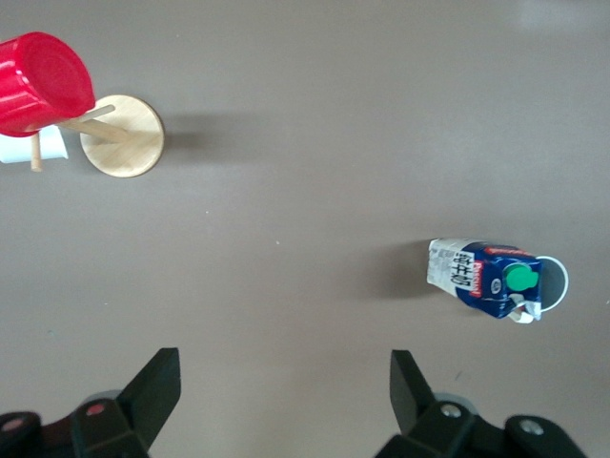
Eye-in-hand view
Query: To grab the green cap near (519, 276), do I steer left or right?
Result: right
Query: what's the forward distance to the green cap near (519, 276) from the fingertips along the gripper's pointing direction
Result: Looks like 26.1 centimeters.
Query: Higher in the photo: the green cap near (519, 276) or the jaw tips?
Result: In the photo, the green cap near (519, 276) appears higher than the jaw tips.
